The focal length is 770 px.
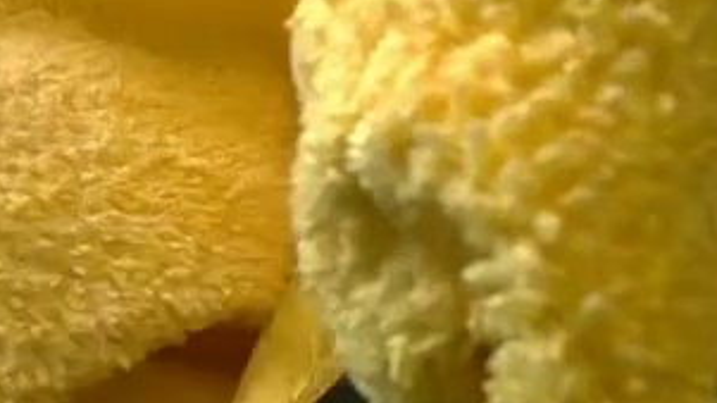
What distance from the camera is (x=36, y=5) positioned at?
13.7cm

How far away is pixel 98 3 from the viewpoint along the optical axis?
0.137 m

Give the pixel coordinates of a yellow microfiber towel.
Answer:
(520, 77)

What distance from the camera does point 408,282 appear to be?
2.60 inches

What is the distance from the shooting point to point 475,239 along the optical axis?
61 mm

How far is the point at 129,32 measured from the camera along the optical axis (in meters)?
0.139
